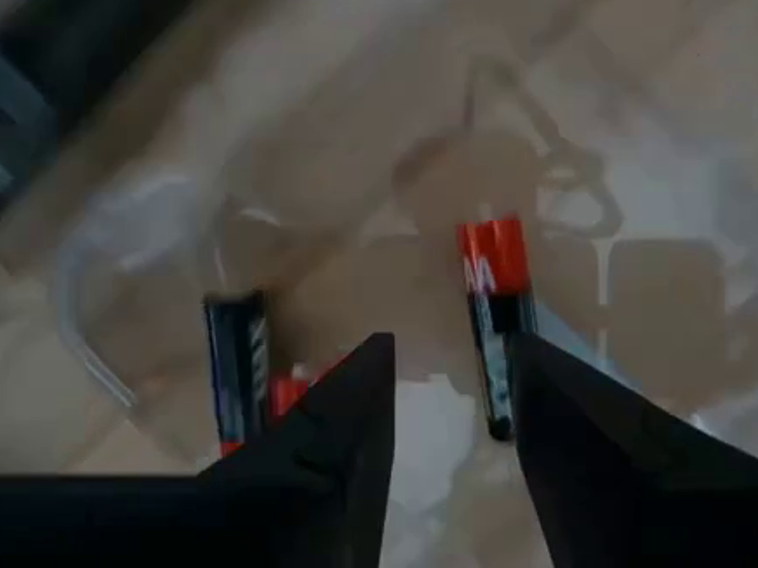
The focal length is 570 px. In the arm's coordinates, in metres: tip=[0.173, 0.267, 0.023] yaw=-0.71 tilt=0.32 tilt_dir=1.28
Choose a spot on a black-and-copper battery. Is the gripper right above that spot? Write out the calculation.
Black-and-copper battery: pixel (492, 249)
Where the gripper would land: (452, 334)
Gap right in the picture ≈ 0.009 m
Gap up in the picture ≈ 0.020 m
Picture right, in the arm's axes = (cos(yaw), sin(yaw)) = (cos(-0.71), sin(-0.71)) = (0.758, -0.652)
Picture up, in the arm's axes = (-sin(yaw), cos(yaw)) = (0.652, 0.758)
Move = gap right × picture right + gap up × picture up = 0.009 × (0.758, -0.652) + 0.020 × (0.652, 0.758) = (0.020, 0.009) m
Target = tip + move = (0.173, 0.267) + (0.020, 0.009) = (0.193, 0.276) m
Length of the move = √(0.020² + 0.009²) = 0.022 m
Lined up (within 0.02 m)? 0.022 ≥ 0.02, so no
